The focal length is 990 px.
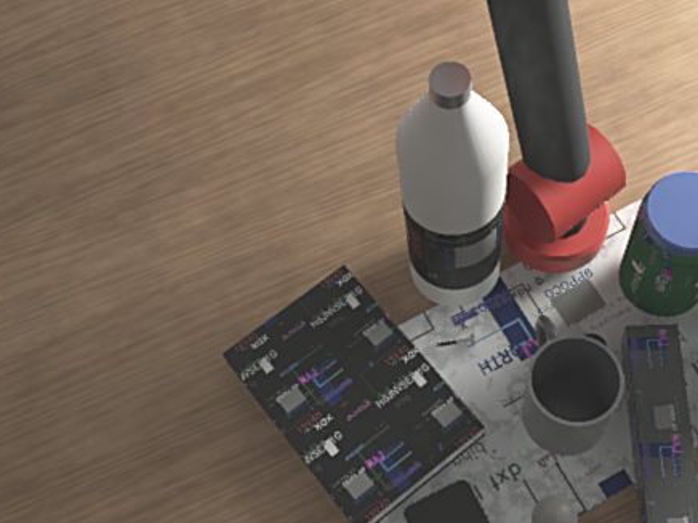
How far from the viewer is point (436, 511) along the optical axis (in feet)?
2.83

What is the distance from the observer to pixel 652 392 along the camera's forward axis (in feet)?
2.80

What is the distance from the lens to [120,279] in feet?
3.29

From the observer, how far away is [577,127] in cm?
81.2

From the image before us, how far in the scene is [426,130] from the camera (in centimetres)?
72.2

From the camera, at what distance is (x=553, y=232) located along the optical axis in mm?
866

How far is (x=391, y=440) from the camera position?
87.2cm

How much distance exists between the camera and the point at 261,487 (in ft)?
2.94

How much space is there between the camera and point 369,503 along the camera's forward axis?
33.48 inches
